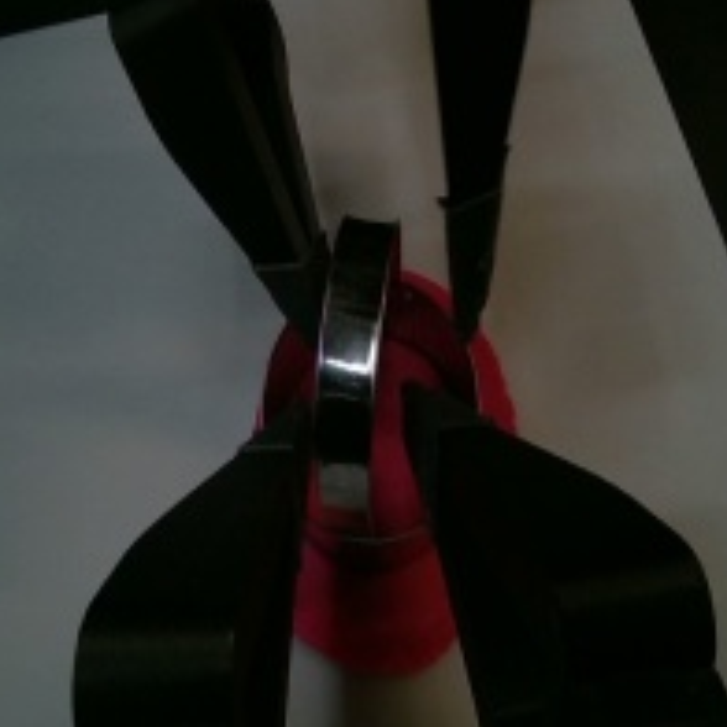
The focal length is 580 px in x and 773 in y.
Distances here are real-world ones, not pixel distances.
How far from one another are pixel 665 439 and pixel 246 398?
119 millimetres

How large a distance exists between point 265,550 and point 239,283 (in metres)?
0.105

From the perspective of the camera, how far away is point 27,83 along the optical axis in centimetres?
20.8

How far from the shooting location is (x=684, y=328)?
6.71 inches

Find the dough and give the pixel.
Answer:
(380, 591)

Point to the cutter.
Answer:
[354, 350]

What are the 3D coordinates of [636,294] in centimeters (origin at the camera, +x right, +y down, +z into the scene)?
(8.2, -1.5, 17.4)

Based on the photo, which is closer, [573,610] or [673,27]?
[573,610]

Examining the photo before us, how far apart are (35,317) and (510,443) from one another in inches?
6.00

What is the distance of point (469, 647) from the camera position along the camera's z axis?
11.5cm

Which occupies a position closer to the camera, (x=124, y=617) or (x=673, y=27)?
(x=124, y=617)

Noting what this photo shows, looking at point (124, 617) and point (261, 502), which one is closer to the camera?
point (124, 617)

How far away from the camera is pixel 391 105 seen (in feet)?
0.643

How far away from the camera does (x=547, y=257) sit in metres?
0.178

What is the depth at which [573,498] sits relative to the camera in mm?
92

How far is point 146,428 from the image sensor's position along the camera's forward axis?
17.1cm

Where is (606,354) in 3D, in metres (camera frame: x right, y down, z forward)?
(0.071, -0.002, 0.170)

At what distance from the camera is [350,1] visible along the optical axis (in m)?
0.209
